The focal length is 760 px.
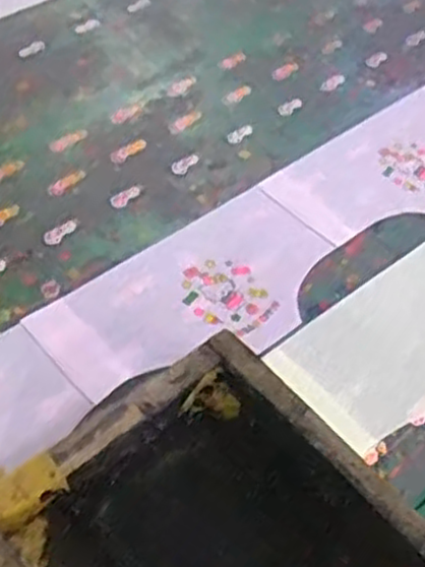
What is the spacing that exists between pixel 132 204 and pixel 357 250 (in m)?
0.226

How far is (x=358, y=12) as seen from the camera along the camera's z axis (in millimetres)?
1031

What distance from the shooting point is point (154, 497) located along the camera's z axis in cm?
56.1

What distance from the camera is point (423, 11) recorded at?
1030mm

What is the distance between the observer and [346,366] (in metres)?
0.652

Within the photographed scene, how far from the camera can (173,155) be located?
2.705 ft

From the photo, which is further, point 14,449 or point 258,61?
point 258,61

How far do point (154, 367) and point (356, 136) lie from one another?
1.219ft

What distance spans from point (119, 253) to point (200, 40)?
0.361 metres

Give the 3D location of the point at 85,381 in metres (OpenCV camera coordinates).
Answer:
(-0.104, 0.082, 0.636)

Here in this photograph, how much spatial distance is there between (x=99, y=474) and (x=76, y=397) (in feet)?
0.281

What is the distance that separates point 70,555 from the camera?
532 millimetres

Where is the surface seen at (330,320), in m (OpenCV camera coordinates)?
(0.107, 0.034, 0.683)

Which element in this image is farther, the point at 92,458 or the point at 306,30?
the point at 306,30

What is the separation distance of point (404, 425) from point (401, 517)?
110 millimetres

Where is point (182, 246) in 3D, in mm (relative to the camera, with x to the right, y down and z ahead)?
(-28, -34, 734)

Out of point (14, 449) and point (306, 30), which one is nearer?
point (14, 449)

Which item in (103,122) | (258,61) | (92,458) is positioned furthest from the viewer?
(258,61)

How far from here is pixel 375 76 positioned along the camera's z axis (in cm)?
93.3

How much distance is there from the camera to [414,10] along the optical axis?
1039mm

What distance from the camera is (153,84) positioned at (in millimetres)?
907

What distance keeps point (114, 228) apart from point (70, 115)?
17.5cm

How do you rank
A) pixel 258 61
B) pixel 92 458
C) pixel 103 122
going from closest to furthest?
pixel 92 458, pixel 103 122, pixel 258 61
